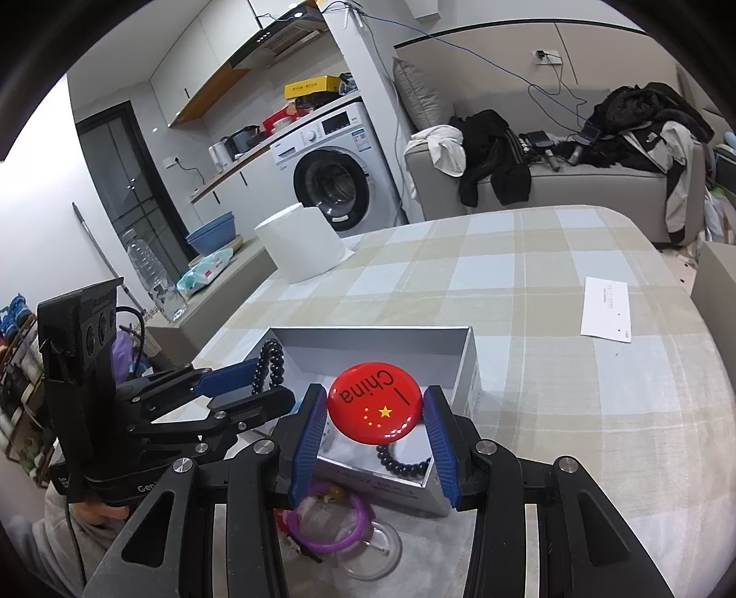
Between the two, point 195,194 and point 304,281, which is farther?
point 195,194

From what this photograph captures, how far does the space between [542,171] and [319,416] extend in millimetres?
1129

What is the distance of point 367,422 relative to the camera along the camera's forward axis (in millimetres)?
110

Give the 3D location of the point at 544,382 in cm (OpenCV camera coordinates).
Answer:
(12.3, 4.6, 17.7)

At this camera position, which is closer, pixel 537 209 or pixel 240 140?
pixel 537 209

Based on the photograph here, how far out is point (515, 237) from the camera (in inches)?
13.72

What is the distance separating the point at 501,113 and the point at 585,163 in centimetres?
61.9

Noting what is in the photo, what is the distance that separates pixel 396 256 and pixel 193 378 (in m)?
0.330

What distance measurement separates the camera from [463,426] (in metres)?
0.085

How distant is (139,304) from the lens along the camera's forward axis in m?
1.130

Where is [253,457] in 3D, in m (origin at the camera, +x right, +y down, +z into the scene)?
(-0.034, 0.039, 0.067)

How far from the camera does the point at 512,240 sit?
1.128 feet

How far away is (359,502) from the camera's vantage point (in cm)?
15.2

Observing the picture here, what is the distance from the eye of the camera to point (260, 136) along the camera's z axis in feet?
4.815

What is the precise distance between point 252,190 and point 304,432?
6.472ft

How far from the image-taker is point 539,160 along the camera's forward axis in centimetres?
89.2
